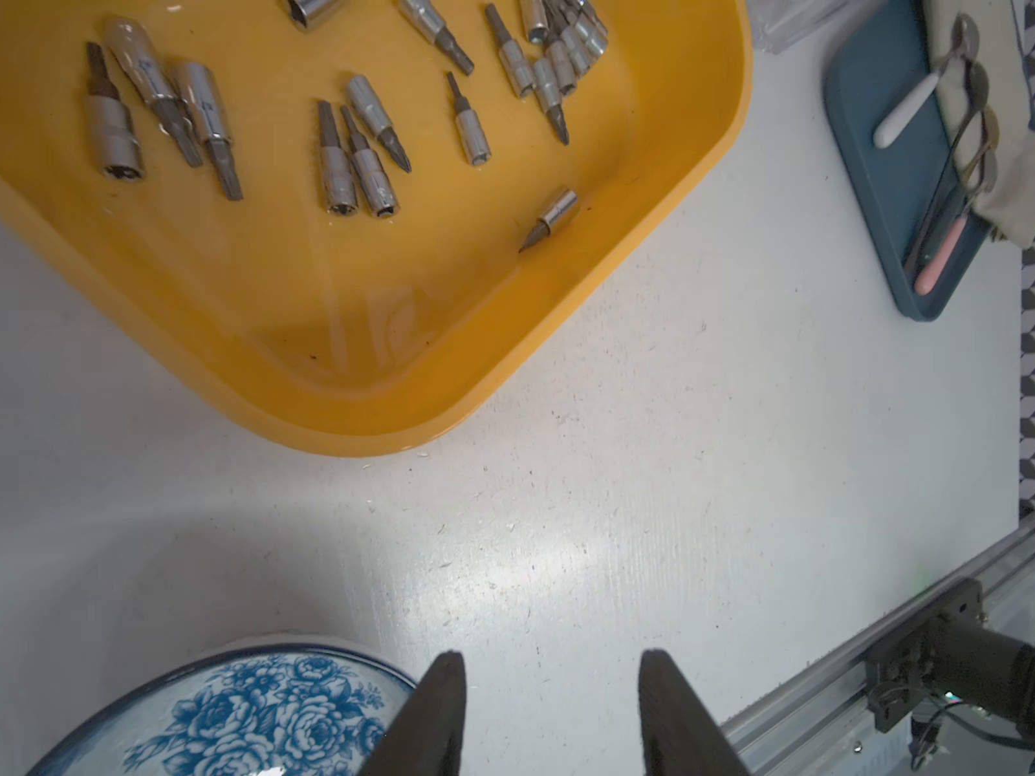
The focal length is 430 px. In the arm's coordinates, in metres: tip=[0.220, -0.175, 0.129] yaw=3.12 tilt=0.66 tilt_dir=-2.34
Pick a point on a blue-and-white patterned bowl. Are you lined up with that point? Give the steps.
Blue-and-white patterned bowl: pixel (281, 709)
Where the gripper would land, going straight down: (398, 524)
Offset right in the image: about -0.046 m
Offset up in the image: about -0.053 m
Image right, in the arm's axes = (cos(yaw), sin(yaw)) = (cos(3.12), sin(3.12)) = (-1.000, 0.022)
Image up, in the arm's axes = (-sin(yaw), cos(yaw)) = (-0.022, -1.000)
Move = offset right * image right + offset up * image up = -0.046 * (-1.000, 0.022) + (-0.053) * (-0.022, -1.000) = (0.047, 0.052) m
New position = tip + move = (0.220, -0.175) + (0.047, 0.052) = (0.267, -0.123) m
Distance to move = sqrt(0.047^2 + 0.052^2) = 0.070 m
Lined up (within 0.02 m)? 0.070 >= 0.02, so no
